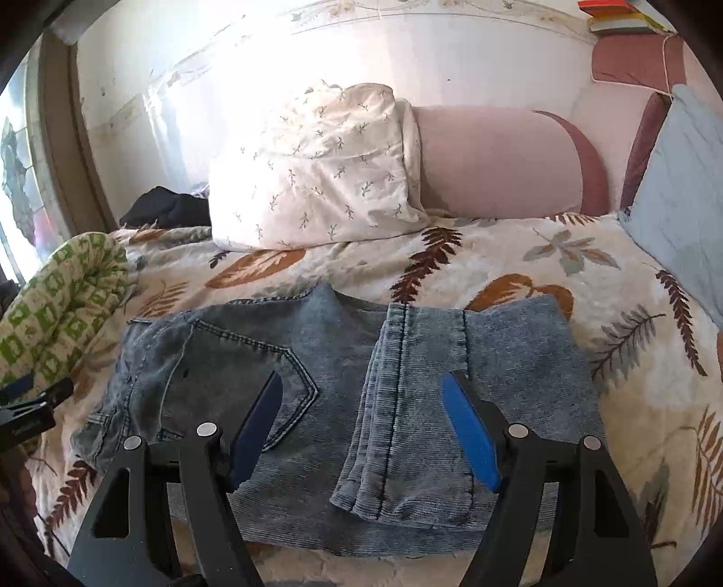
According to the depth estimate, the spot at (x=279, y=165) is 38.4 centimeters from the camera.
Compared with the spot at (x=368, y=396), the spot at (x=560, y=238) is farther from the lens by 16.3 centimeters.
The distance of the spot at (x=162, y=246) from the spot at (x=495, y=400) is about 64.3 centimeters.
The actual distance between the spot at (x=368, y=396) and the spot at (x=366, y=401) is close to 0.4 centimeters.
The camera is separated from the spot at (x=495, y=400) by 16.2 centimeters.
